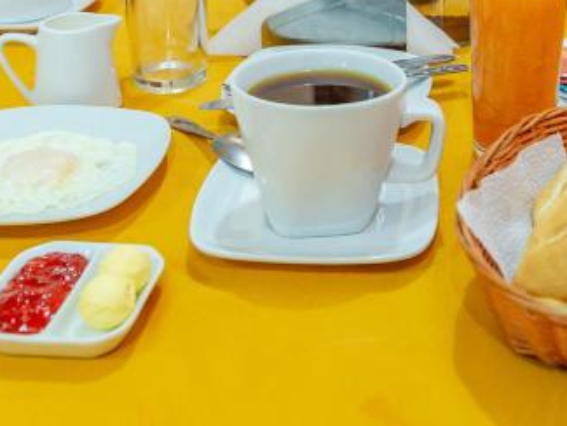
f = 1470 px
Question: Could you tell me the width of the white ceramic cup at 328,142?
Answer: around 10.8 centimetres

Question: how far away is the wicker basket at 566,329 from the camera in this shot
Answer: around 72.8 centimetres

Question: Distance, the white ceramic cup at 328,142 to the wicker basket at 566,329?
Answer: around 18.9 centimetres

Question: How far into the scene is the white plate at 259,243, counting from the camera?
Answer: around 87.2 centimetres

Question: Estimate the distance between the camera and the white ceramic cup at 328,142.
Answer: around 84.1 centimetres

